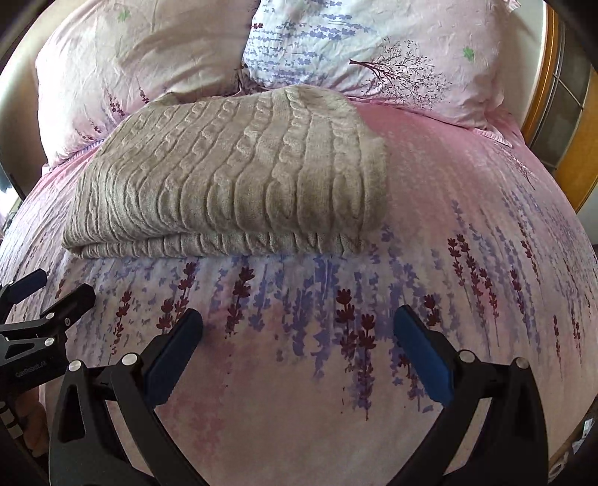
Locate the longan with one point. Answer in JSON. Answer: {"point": null}
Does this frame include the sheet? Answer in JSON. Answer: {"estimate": true}
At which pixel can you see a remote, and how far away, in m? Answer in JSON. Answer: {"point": null, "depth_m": null}
